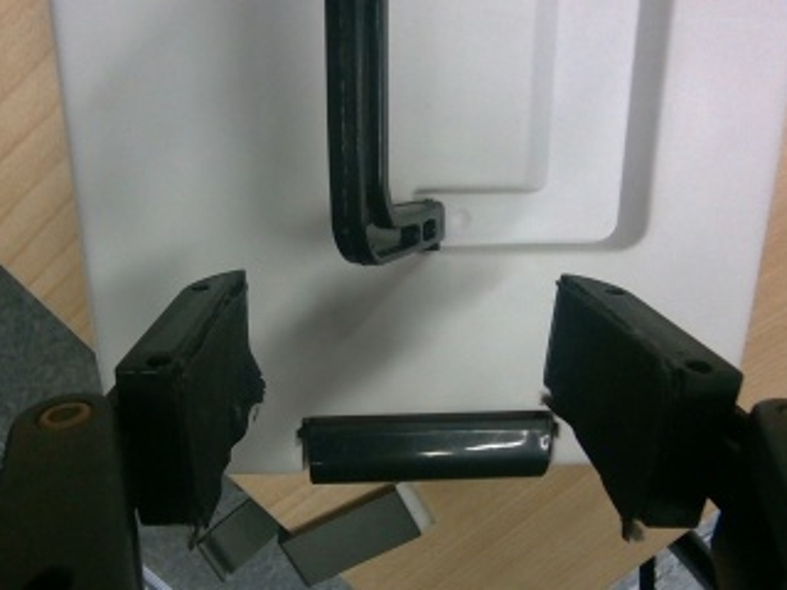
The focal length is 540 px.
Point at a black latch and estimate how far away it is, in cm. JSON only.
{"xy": [426, 446], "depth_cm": 14.8}
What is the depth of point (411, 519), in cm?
18.3
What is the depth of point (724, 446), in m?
0.071
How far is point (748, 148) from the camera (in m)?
0.136
